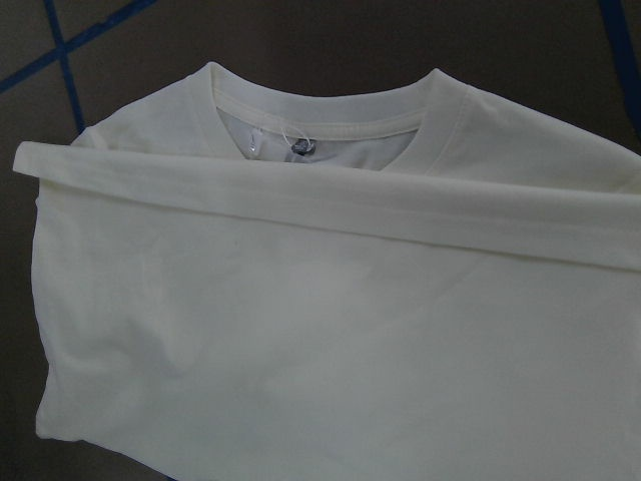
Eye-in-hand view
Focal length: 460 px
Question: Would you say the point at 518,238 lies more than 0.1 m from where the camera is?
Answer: yes

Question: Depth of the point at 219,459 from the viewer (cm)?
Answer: 35.9 cm

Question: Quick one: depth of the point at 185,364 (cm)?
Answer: 36.3 cm

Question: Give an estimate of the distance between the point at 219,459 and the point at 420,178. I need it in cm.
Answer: 26.2 cm

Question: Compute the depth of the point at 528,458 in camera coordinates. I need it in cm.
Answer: 27.0 cm

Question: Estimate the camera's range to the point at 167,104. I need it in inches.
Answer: 14.3 in

